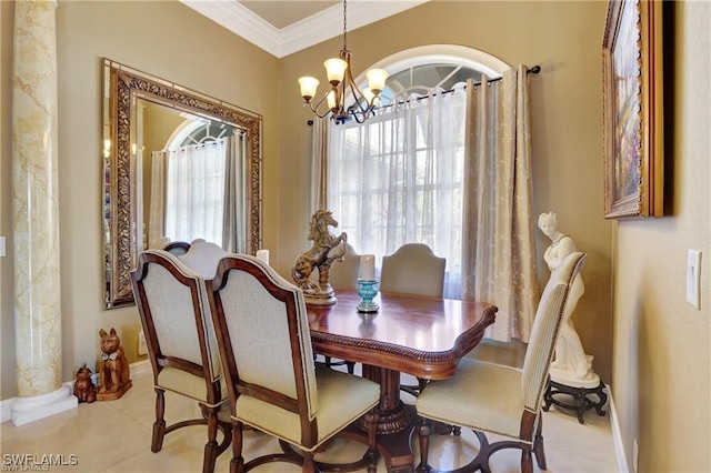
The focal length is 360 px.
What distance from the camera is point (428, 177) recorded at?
3023mm

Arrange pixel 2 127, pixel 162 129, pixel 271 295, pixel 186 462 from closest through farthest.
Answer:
pixel 271 295, pixel 186 462, pixel 2 127, pixel 162 129

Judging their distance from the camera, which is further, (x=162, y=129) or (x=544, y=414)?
(x=162, y=129)

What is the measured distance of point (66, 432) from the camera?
6.70 feet

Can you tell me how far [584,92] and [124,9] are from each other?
11.3 ft

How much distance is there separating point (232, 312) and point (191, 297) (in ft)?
1.04

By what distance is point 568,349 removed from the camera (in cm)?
231

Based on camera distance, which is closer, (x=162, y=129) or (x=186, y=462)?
(x=186, y=462)

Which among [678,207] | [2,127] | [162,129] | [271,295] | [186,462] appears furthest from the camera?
[162,129]

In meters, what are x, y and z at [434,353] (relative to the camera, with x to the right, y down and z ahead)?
(0.28, 0.42, 1.27)

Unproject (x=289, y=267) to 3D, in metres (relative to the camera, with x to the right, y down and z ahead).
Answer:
(-0.74, 0.34, 3.98)

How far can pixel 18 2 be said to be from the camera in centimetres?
216

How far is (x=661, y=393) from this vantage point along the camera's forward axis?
3.42 ft

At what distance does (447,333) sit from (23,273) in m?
2.51

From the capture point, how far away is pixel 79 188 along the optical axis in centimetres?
250

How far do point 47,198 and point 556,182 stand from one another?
3.41m

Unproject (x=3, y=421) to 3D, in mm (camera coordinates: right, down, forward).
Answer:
(-2127, 1119, 2160)

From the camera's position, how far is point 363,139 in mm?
3379

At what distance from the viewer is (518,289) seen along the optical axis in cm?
262

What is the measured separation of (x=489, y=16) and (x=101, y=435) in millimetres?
3894

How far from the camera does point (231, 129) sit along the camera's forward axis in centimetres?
357

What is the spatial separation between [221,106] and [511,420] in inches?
134
